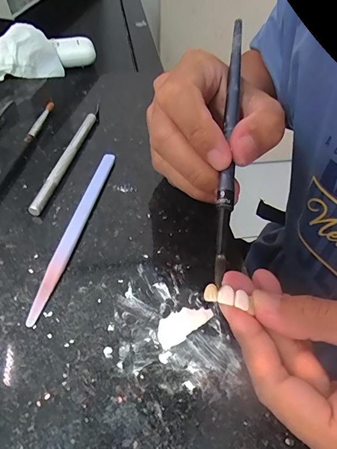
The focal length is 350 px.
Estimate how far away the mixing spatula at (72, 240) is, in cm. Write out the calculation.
Edges: (113, 154), (27, 327)
Physical size across the view ≈ 12.4 cm
Size in pixels = √((113 - 27)² + (327 - 154)²) = 193 px
Distance = focal length · physical size / size in pixels = 350 · 12.4 / 193 = 22.5 cm
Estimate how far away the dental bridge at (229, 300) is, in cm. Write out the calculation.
Edges: (204, 290), (253, 304)
Physical size across the view ≈ 2.3 cm
Size in pixels = √((253 - 204)² + (304 - 290)²) = 51 px
Distance = focal length · physical size / size in pixels = 350 · 2.3 / 51 = 15.8 cm
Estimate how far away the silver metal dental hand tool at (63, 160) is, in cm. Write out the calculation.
Edges: (99, 107), (31, 215)
Physical size across the view ≈ 9.9 cm
Size in pixels = √((99 - 31)² + (215 - 107)²) = 128 px
Distance = focal length · physical size / size in pixels = 350 · 9.9 / 128 = 27.1 cm
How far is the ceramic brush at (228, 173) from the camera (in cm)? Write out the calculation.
Edges: (236, 20), (219, 285)
Physical size across the view ≈ 14.3 cm
Size in pixels = √((236 - 219)² + (285 - 20)²) = 266 px
Distance = focal length · physical size / size in pixels = 350 · 14.3 / 266 = 18.8 cm
